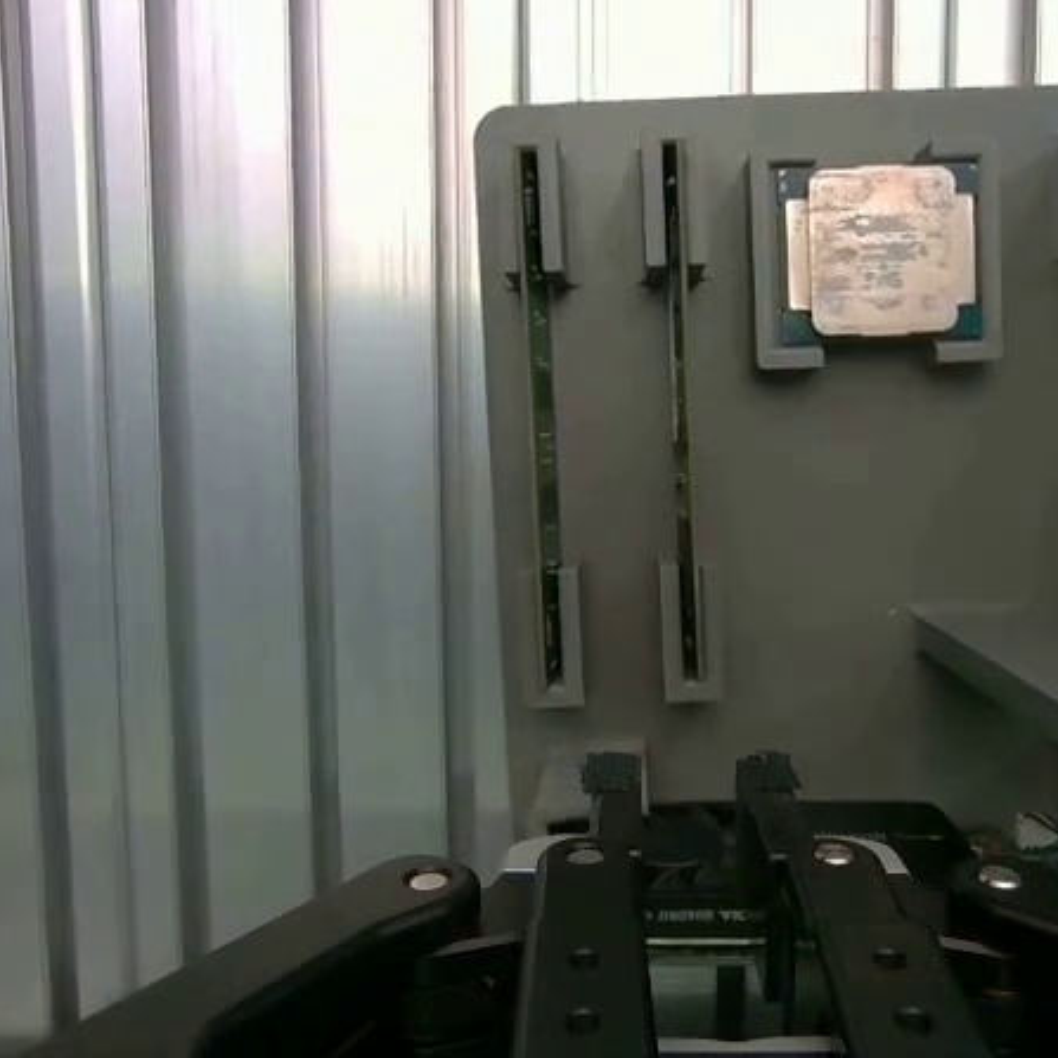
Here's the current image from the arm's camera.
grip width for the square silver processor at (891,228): 0.043 metres.
